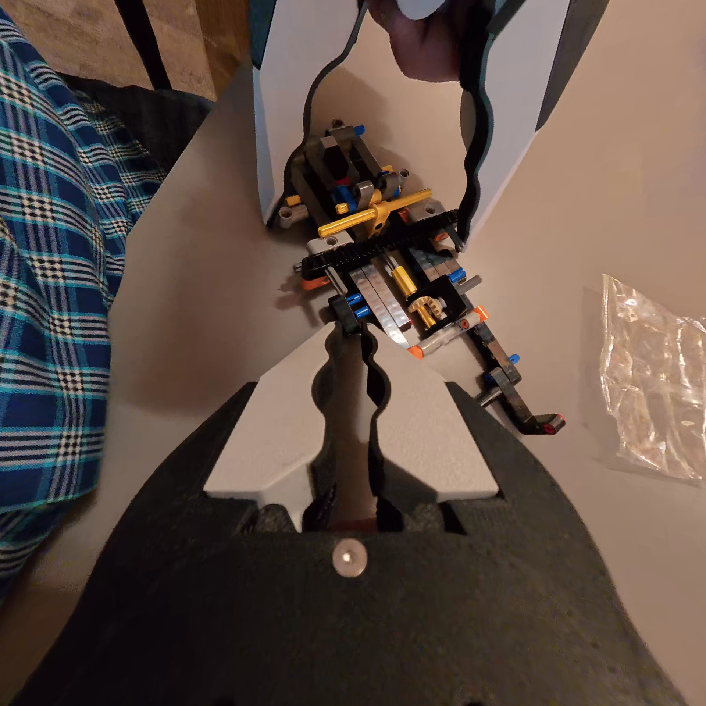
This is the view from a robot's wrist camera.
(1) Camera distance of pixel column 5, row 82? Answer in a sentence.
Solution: Pixel column 5, row 82 sits about 9.7 cm away.
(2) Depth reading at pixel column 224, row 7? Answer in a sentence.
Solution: I'd say 48.6 cm.
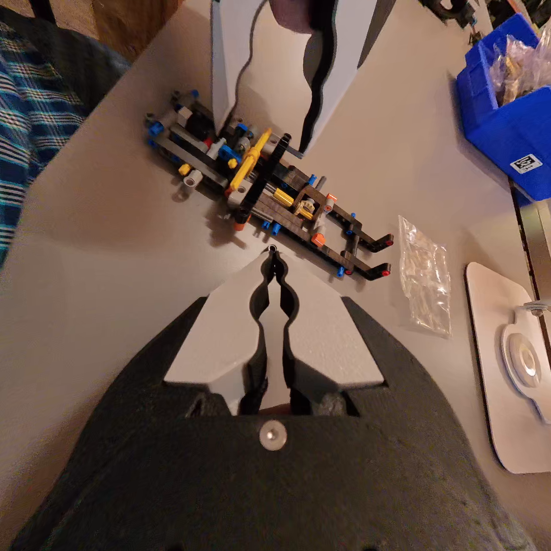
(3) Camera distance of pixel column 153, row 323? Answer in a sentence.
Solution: Pixel column 153, row 323 sits about 13.0 cm away.
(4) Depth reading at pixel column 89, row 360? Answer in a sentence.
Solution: I'd say 11.4 cm.
